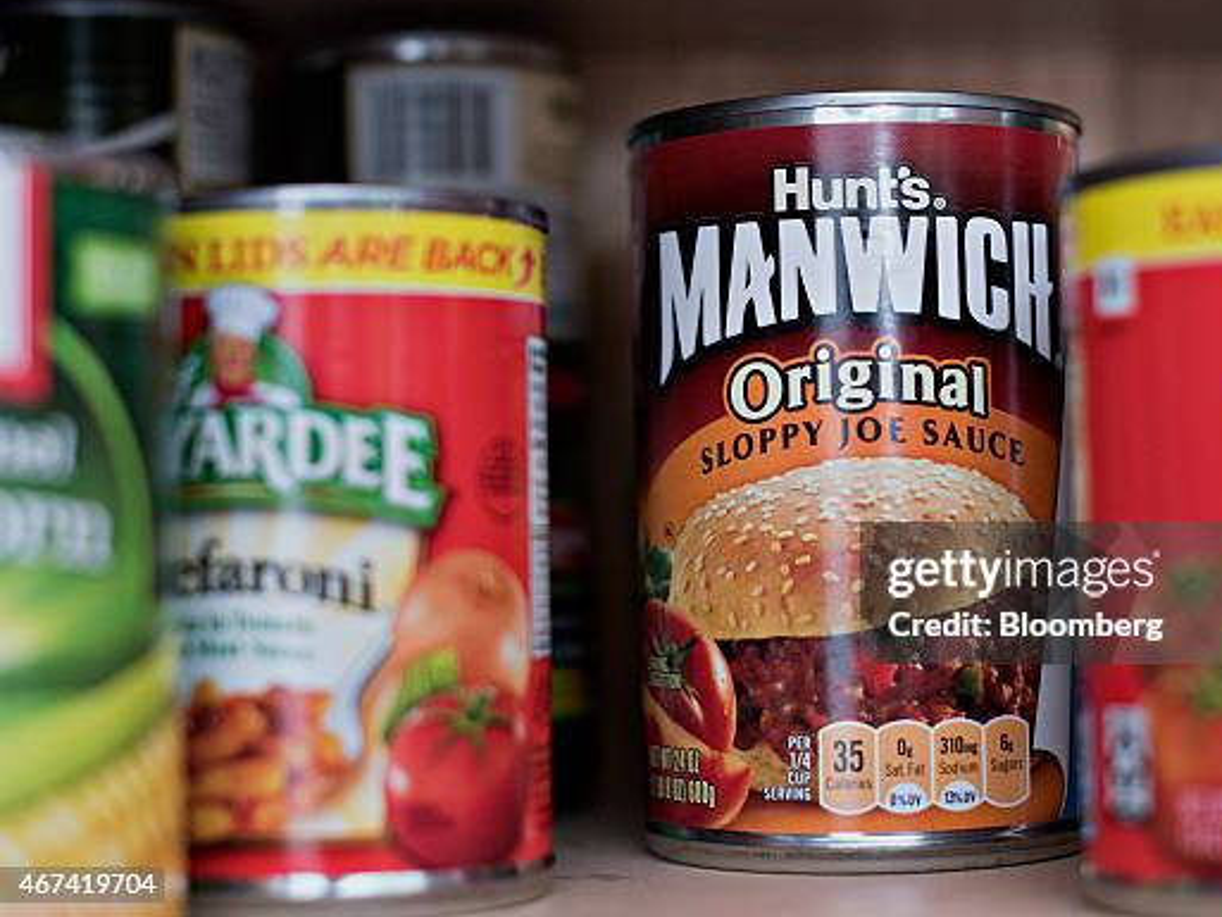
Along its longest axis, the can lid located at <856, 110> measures 80 millimetres.
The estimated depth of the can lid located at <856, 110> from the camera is 583 millimetres.
